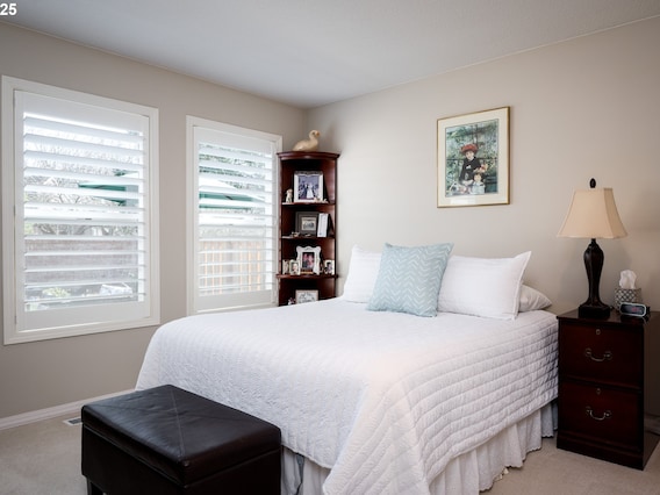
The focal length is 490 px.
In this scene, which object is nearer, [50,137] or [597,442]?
[597,442]

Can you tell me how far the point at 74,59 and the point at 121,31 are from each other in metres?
0.46

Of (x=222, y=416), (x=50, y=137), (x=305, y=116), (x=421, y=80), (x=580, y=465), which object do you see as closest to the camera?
(x=222, y=416)

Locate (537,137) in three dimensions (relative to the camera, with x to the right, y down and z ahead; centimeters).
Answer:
(145, -77, 339)

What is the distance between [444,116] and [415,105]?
31 centimetres

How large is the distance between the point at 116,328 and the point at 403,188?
2.52 m

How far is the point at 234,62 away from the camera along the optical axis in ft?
12.0

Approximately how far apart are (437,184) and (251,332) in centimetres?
218

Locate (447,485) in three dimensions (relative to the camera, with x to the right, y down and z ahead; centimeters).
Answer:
(49, 98, 201)

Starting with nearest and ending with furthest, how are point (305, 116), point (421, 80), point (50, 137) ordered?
point (50, 137) < point (421, 80) < point (305, 116)

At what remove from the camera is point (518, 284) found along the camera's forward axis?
2935 millimetres

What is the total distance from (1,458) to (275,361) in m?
1.74

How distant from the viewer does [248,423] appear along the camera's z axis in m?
1.88

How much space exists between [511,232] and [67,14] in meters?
3.21

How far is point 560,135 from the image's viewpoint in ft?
10.8

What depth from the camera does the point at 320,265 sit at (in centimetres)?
466

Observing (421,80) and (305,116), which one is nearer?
(421,80)

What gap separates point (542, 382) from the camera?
2.69 m

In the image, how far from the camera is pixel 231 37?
3.23 m

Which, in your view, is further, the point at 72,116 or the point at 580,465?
the point at 72,116

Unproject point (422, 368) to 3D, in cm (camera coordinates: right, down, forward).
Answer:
(37, 48, 192)

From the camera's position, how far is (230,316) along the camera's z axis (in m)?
2.84

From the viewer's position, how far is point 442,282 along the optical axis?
3.14 metres
